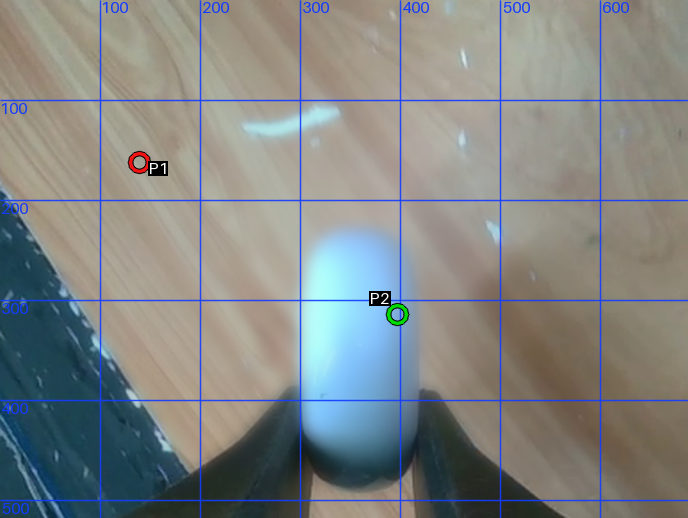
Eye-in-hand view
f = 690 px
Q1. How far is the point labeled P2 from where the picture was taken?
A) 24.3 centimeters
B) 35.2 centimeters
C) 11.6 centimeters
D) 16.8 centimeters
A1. C)

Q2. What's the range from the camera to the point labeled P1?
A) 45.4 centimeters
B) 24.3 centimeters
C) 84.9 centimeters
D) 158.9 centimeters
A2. B)

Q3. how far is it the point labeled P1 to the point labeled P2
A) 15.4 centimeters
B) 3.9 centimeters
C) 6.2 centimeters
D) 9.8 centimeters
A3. A)

